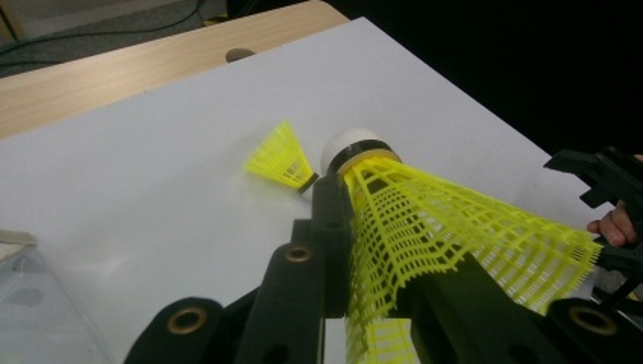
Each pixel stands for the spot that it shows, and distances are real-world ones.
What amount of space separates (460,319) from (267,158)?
259mm

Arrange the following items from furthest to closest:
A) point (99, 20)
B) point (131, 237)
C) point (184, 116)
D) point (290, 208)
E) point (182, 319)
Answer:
point (99, 20) → point (184, 116) → point (290, 208) → point (131, 237) → point (182, 319)

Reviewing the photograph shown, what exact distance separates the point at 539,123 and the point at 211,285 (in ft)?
2.73

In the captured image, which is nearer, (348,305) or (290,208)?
(348,305)

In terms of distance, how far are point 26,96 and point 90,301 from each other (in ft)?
0.82

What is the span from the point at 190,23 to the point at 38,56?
621 millimetres

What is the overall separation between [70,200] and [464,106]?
20.02 inches

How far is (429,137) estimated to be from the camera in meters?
0.45

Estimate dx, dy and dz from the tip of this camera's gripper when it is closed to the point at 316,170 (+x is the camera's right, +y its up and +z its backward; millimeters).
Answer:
(-16, 20, -250)

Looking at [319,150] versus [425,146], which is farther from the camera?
[425,146]

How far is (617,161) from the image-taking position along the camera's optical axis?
320 mm

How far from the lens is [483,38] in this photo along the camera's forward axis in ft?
2.77

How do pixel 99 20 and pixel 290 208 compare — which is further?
pixel 99 20

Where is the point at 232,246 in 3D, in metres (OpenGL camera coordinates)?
(-0.079, -0.057, -0.291)

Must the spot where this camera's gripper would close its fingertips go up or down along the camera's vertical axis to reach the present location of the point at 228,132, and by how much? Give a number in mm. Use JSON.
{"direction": "up", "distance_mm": 62}

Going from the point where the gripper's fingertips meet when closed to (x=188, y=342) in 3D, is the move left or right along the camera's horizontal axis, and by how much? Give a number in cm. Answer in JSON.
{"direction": "left", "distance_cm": 3.2}

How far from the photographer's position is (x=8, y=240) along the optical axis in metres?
0.23

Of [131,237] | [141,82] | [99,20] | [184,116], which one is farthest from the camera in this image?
[99,20]

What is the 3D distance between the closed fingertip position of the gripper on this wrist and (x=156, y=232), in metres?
0.23

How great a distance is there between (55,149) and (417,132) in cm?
40.2

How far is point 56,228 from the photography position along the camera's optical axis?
0.26 m

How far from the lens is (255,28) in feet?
1.70

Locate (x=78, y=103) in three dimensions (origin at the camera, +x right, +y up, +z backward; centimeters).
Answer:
(-26.5, 8.5, -35.5)

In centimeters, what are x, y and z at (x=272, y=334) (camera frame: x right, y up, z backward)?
(-0.8, -2.5, -5.4)

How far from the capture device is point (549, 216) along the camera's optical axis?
0.42m

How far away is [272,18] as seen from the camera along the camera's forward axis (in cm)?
54.4

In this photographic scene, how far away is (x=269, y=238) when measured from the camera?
304mm
